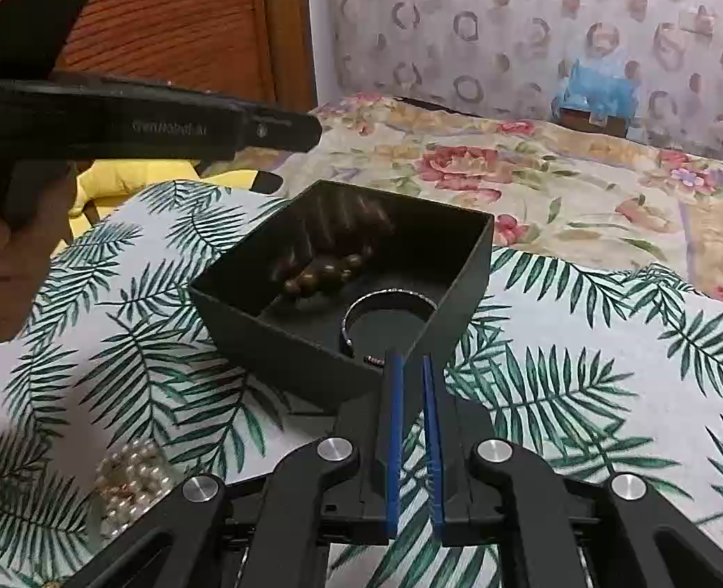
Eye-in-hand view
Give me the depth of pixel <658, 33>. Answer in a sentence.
As far as I can tell, pixel <658, 33> is 1251mm from the camera.
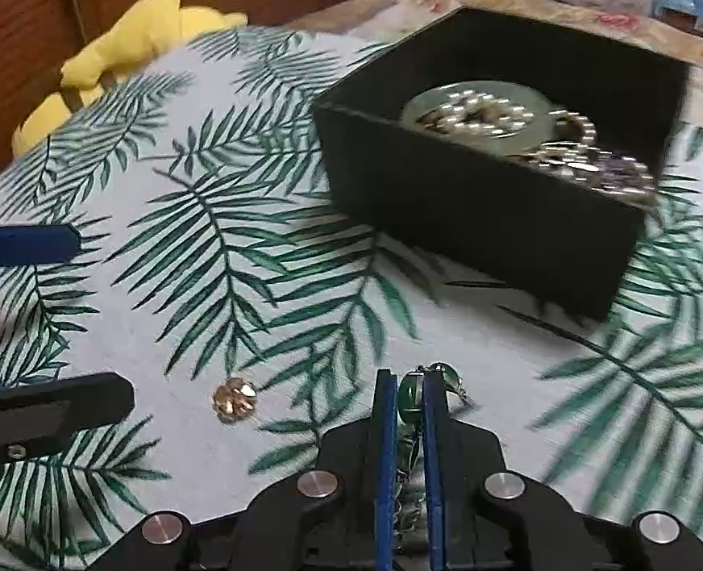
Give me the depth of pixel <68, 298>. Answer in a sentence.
As far as I can tell, pixel <68, 298> is 213mm from the camera.
